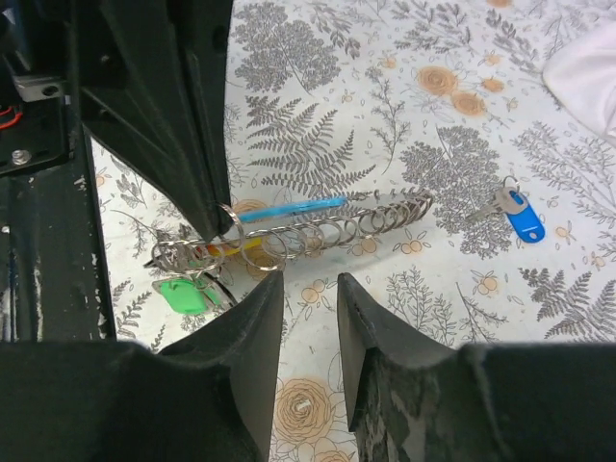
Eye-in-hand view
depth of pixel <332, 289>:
27.8 cm
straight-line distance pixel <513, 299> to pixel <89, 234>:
32.9 cm
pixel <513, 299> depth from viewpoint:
27.4 cm
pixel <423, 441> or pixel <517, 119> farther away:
pixel <517, 119>
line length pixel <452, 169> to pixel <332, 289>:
15.1 cm
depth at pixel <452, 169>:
32.5 cm
